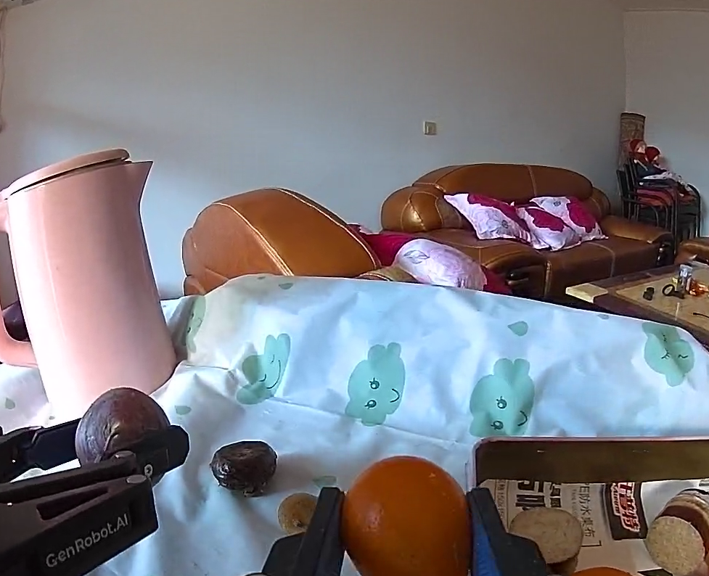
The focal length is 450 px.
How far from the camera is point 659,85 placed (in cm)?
337.0

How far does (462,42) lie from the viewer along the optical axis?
2783 mm

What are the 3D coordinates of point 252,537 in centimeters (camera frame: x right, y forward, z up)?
(-5.6, 19.8, -12.5)

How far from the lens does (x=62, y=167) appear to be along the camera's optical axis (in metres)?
0.29

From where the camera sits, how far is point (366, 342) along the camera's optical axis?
0.34 metres

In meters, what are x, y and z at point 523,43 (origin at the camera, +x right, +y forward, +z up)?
(1.248, 3.021, 2.042)

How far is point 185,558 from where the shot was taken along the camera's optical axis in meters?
0.18

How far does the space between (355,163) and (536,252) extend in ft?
3.89

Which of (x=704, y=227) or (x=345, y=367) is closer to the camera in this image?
(x=345, y=367)

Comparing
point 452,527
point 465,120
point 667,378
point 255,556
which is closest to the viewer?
point 452,527

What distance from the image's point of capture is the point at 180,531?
200 mm

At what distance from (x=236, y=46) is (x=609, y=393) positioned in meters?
2.52

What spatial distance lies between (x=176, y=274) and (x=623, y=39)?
4678 mm

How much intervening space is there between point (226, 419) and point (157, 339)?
0.13 m

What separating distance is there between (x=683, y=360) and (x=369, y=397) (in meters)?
0.23

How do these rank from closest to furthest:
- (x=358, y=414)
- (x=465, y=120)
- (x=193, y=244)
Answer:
(x=358, y=414)
(x=193, y=244)
(x=465, y=120)

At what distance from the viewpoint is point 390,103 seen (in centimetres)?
265.4

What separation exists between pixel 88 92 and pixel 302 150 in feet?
4.14

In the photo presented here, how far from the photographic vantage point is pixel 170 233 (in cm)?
224.0

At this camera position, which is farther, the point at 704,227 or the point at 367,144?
the point at 704,227

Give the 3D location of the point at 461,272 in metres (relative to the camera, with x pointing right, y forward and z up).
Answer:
(0.330, 1.361, 0.054)

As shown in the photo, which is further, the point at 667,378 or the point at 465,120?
the point at 465,120

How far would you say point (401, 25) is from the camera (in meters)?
2.55
